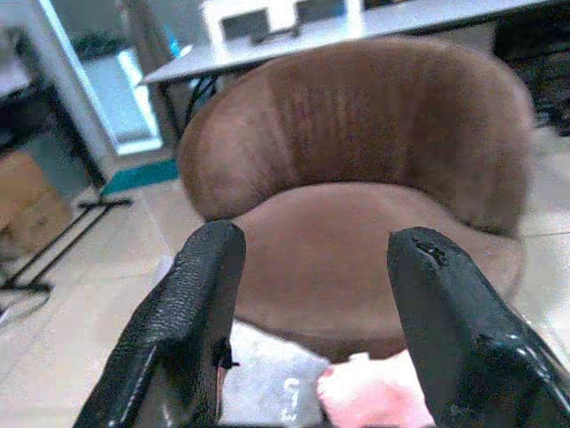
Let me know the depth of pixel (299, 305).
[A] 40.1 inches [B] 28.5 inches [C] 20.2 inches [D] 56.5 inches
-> [B] 28.5 inches
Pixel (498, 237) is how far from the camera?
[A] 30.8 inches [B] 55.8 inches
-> [A] 30.8 inches
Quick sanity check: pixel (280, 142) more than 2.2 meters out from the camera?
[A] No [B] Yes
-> [A] No
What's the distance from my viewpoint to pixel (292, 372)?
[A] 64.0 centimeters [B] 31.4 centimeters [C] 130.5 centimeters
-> [A] 64.0 centimeters
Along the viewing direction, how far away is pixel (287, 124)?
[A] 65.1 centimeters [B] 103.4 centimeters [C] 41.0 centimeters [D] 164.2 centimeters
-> [B] 103.4 centimeters
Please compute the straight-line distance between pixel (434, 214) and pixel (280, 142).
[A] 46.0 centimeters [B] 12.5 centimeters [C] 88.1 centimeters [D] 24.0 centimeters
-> [A] 46.0 centimeters
